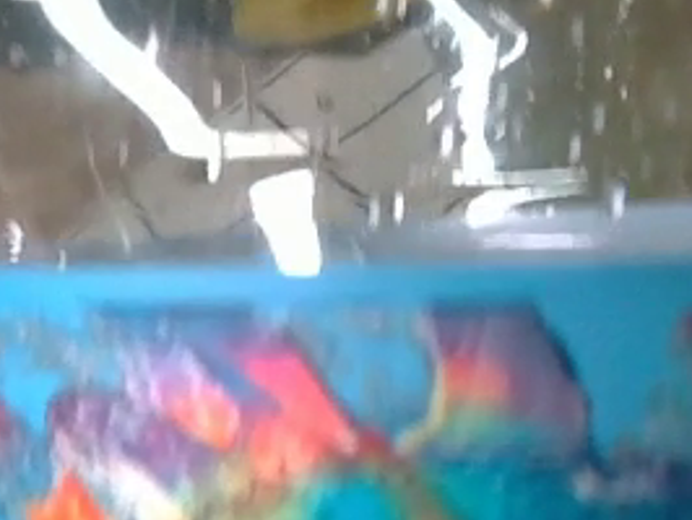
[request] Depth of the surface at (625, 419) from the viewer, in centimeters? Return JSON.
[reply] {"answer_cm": 5}
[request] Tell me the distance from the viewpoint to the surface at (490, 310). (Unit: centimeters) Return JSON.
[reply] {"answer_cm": 5}
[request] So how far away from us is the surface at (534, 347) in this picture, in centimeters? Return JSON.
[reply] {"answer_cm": 5}
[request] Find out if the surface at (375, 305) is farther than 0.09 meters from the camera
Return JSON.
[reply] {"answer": false}
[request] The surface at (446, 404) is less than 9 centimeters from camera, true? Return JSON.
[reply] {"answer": true}
